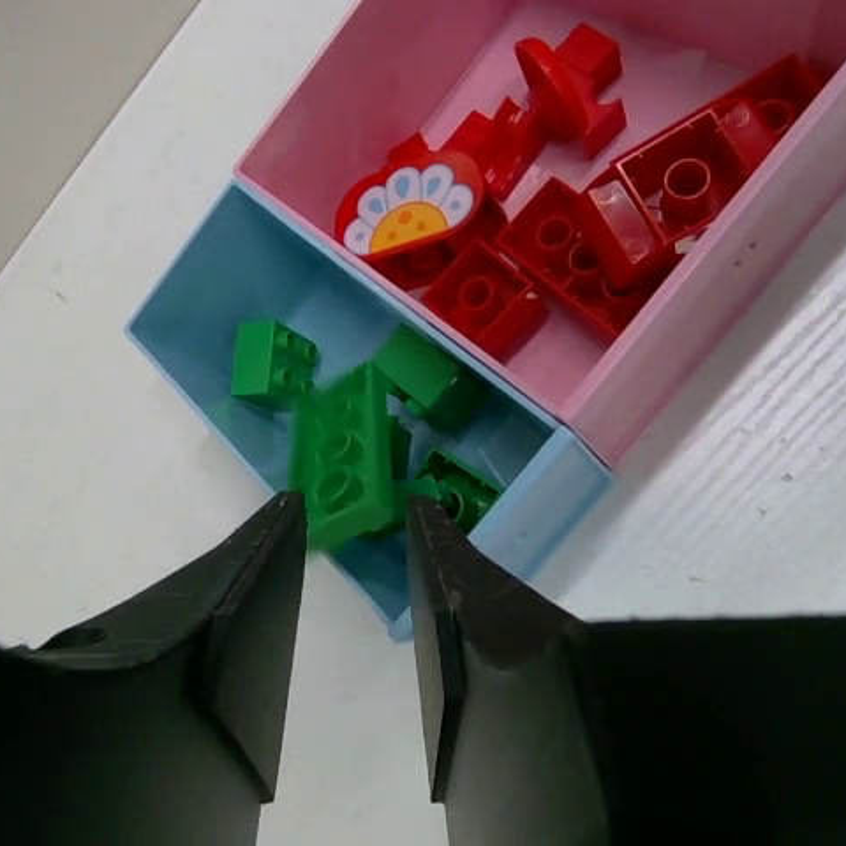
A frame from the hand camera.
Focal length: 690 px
What's the sideways correction so the jaws line up with the narrower pink bin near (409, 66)? Report lengths in inches.
Answer: Centering the tool tip on the narrower pink bin calls for a sideways translation of 0.8 inches right.
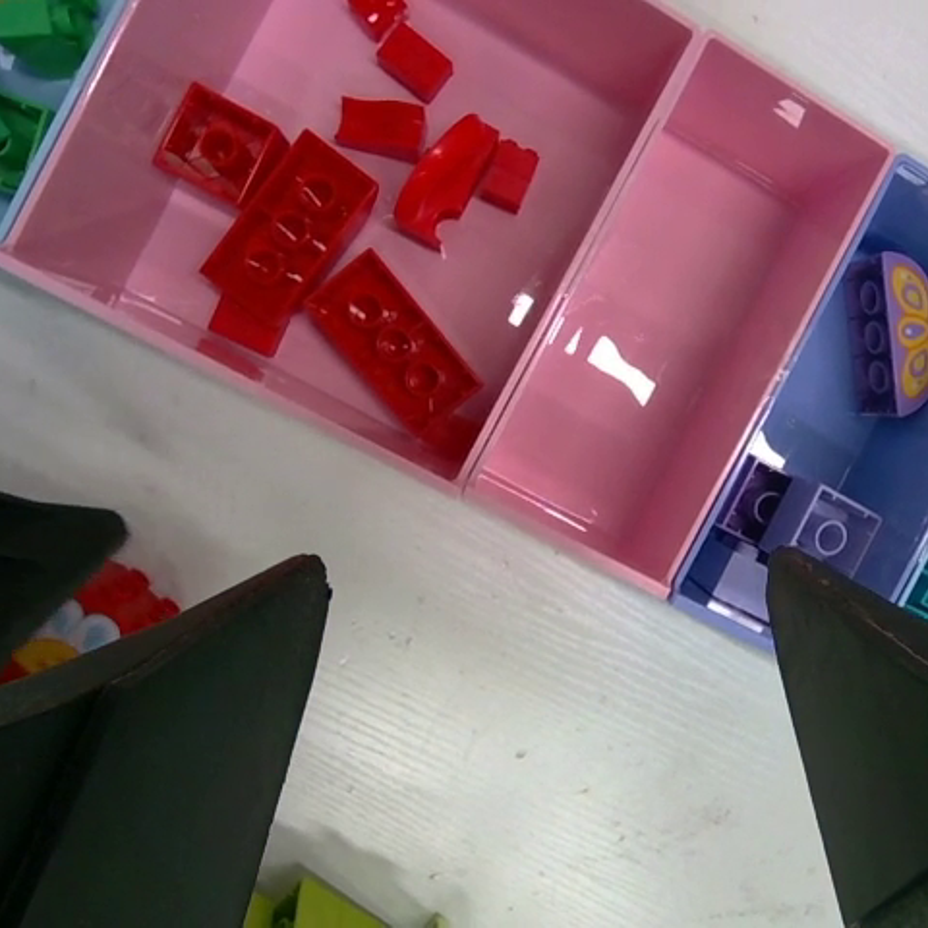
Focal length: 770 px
What's the sideways correction so the jaws line up with the narrower pink bin near (687, 308)? Report lengths in inches.
Answer: Centering the tool tip on the narrower pink bin near (687, 308) calls for a sideways translation of 2.1 inches right.
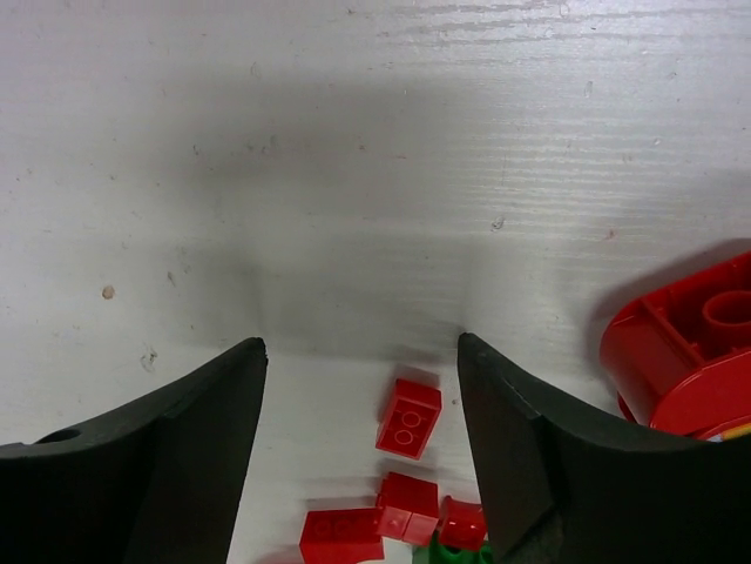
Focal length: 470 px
What's the sideways correction so the jaws line up with the small red lego near (411, 417)? Report lengths in inches.
Answer: Centering the tool tip on the small red lego near (411, 417) calls for a sideways translation of 0.6 inches right.
